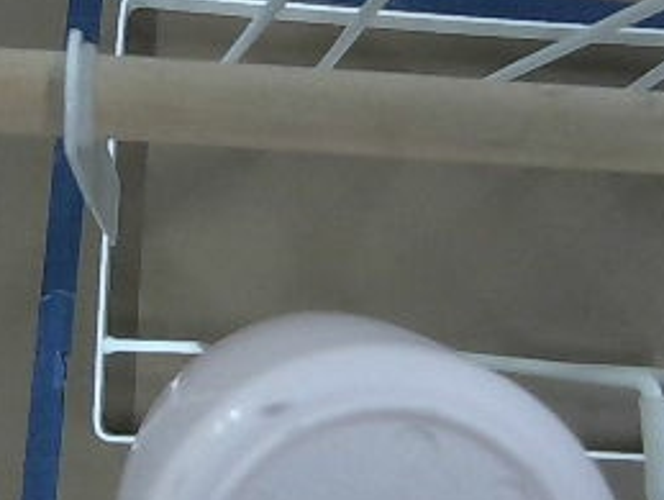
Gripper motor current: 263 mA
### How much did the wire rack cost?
I can't tell from the photo what the rack cost.

### Can you tell how far the wooden rod seen at (478, 116) is from the camera (inches)? Round it.
7 inches

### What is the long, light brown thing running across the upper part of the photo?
It looks like a wooden rod.

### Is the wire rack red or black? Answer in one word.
White

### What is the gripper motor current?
The gripper motor current is 263 mA.

